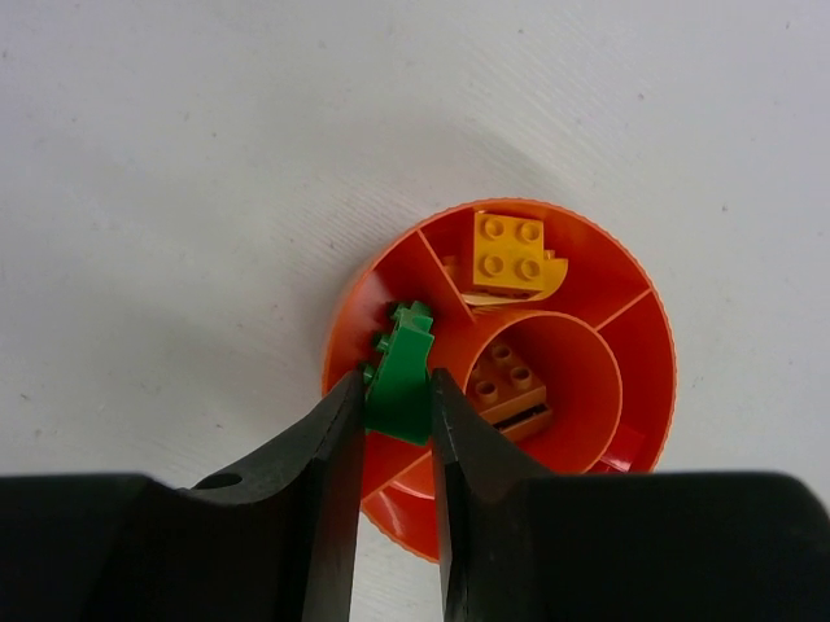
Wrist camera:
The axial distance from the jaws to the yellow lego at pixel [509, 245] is 7.8 centimeters.
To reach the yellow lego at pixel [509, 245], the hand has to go right.
